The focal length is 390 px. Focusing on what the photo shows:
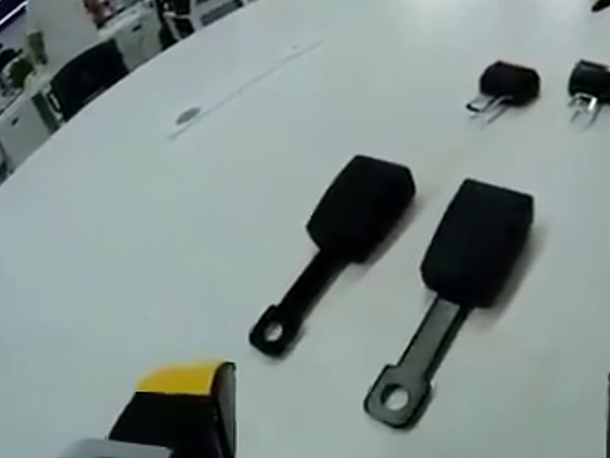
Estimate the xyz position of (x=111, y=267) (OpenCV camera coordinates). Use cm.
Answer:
(-19.5, 4.1, 35.2)

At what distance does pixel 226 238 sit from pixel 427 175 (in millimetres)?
171

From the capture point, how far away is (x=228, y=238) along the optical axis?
32.0 cm

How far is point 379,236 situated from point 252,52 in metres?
0.51

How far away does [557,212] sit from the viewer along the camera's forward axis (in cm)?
22.3

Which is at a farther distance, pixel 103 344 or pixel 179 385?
pixel 103 344

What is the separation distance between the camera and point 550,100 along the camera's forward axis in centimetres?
30.3

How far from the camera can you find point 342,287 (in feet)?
0.82

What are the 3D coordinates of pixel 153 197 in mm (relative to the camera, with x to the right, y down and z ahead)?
(-169, -29, 406)

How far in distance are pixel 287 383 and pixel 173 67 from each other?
0.73 metres

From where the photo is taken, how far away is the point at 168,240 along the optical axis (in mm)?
347

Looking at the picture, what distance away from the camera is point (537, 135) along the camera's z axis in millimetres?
278

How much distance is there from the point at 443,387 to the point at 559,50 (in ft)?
1.36

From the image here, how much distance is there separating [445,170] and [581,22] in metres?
0.38

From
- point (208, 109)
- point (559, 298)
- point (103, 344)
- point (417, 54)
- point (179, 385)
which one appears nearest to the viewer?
point (179, 385)

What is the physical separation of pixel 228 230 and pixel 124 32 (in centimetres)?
233.6

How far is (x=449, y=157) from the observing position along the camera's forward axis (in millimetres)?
296

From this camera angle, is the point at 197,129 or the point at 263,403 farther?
the point at 197,129

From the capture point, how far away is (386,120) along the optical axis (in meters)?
0.36

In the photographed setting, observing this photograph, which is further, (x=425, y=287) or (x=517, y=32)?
(x=517, y=32)

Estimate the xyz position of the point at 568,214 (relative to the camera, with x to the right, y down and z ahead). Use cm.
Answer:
(17.6, -0.7, 21.9)

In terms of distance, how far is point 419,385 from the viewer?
0.18 metres

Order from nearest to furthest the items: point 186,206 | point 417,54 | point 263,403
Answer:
1. point 263,403
2. point 186,206
3. point 417,54
